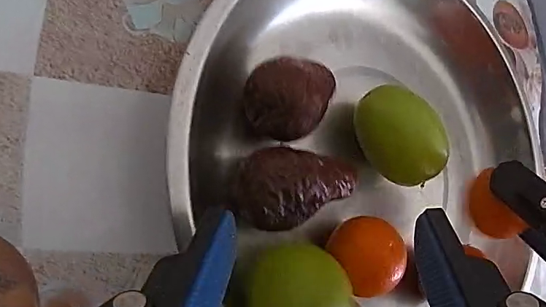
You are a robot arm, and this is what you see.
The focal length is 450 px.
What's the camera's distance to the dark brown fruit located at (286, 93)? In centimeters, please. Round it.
18

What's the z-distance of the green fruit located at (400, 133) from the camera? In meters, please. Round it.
0.20

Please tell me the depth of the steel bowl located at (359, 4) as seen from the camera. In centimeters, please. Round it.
24

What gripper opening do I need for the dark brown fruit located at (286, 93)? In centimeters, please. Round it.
3

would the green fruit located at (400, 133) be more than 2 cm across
Yes.

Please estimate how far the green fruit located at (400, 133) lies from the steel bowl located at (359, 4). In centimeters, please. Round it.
8

